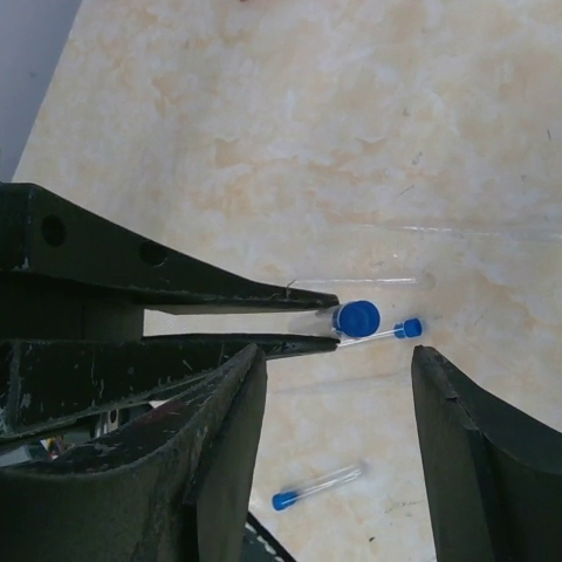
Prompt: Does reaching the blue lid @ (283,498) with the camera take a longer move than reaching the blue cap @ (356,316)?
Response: yes

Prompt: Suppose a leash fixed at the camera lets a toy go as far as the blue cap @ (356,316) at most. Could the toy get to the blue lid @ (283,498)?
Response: no

